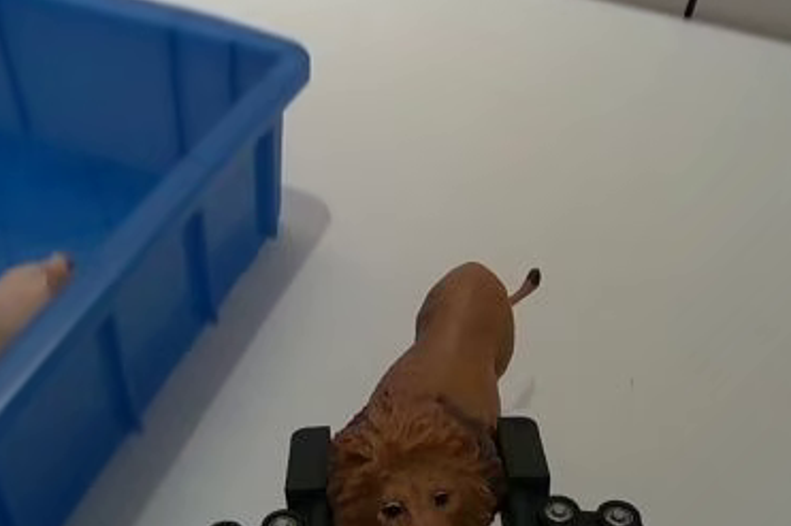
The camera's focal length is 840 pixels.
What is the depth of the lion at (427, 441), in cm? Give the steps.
True size ≈ 2.9 cm
Opposite edges: (345, 427), (496, 453)
Size in pixels = √((496 - 345)² + (453 - 427)²) = 153 px
Distance = focal length · true size / size in pixels = 840 · 2.9 / 153 = 15.9 cm
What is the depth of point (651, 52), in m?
0.45
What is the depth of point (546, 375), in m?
0.28
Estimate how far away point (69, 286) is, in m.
0.19
